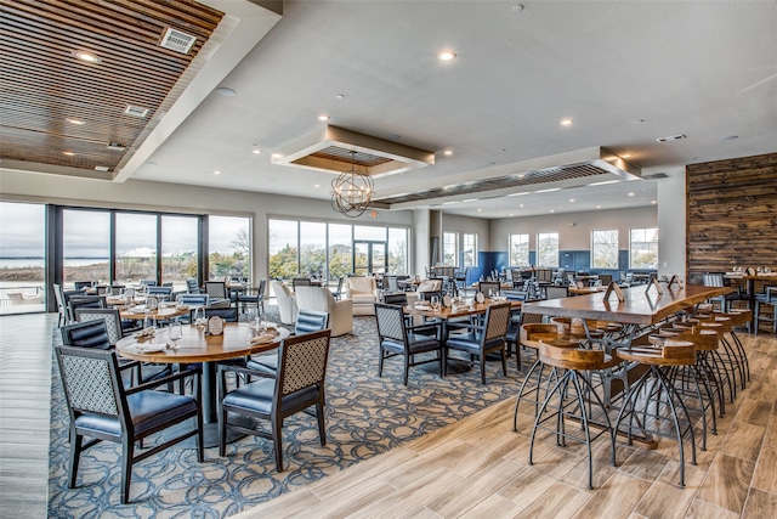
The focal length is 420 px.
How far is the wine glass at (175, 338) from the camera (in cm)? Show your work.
Edges: (174, 322), (174, 351)
Real size ≈ 24.0 cm
Size in the image = 351 - 322 = 29 px
Distance = focal length × real size / size in the image = 420 × 24.0 / 29 = 347.6 cm
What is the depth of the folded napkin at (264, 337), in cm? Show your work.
Edges: (250, 341), (278, 333)
Real size ≈ 22.7 cm
Size in the image = √((278 - 250)² + (341 - 333)²) = 29 px
Distance = focal length × real size / size in the image = 420 × 22.7 / 29 = 328.8 cm
